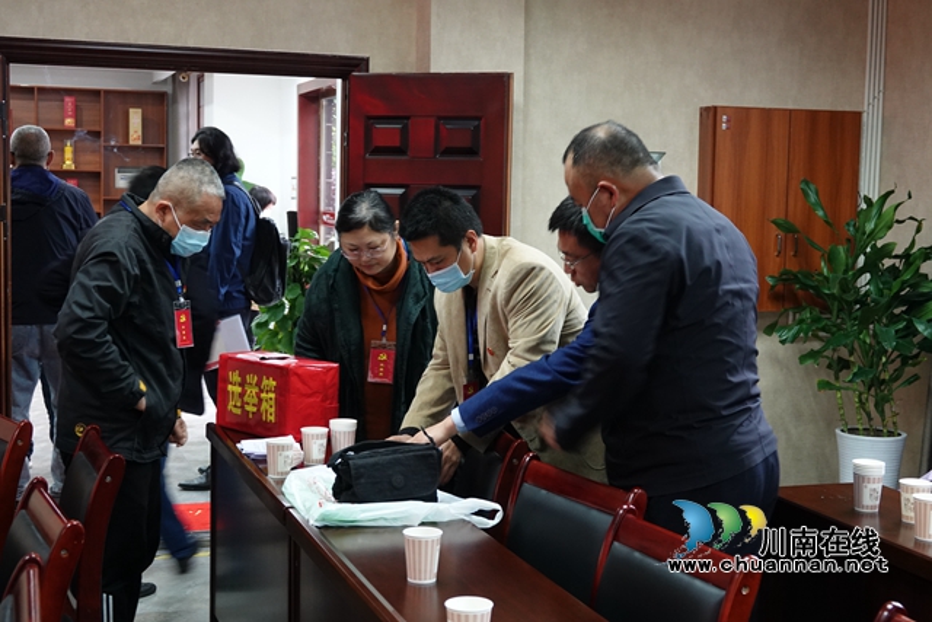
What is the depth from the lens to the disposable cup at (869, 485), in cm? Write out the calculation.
Edge pixels: (869, 458), (869, 513)
Physical size parallel to the image plane: about 12.9 cm
Size in the image = 513 - 458 = 55 px
Focal length: about 1350 px
Distance from the camera = focal length * physical size / size in the image = 1350 * 12.9 / 55 = 316.6 cm
